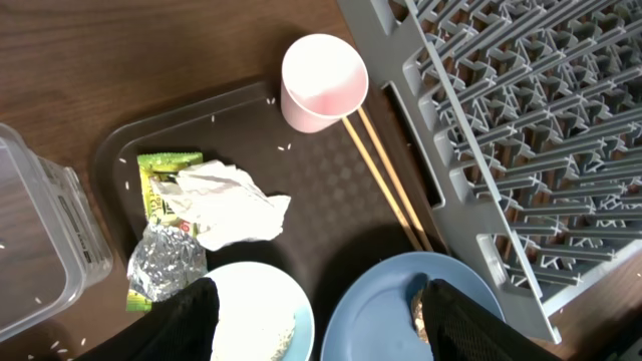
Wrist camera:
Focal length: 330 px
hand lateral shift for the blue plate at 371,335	right: 5.1cm
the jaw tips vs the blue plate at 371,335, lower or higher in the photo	higher
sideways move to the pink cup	right: 0.1cm
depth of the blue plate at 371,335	33.8cm
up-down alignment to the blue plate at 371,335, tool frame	down: 22.1cm
